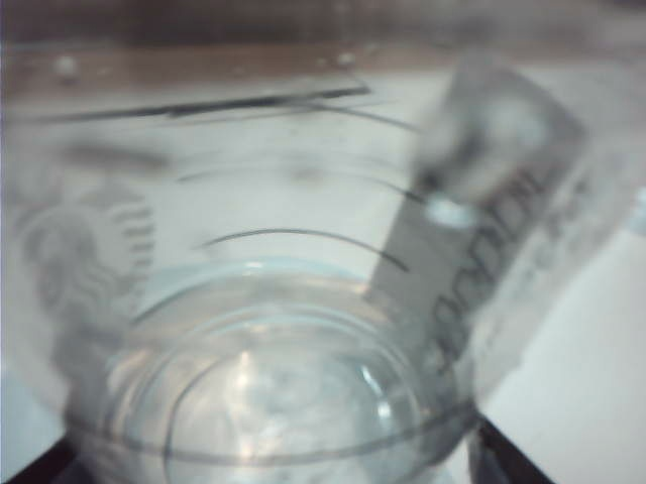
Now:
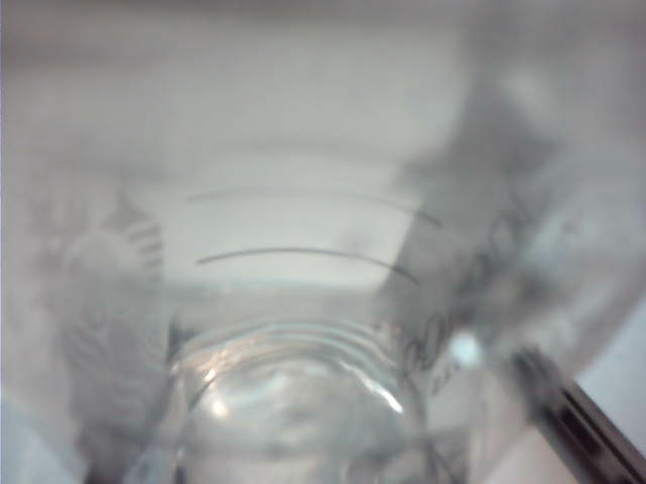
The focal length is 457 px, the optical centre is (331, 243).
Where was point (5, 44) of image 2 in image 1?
out of view
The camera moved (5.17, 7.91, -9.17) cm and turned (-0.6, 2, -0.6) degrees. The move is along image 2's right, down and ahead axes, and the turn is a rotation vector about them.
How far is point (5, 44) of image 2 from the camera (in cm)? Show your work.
Match in image 1: out of view, so can't triangulate
Estimated depth ≈ 29.4 cm
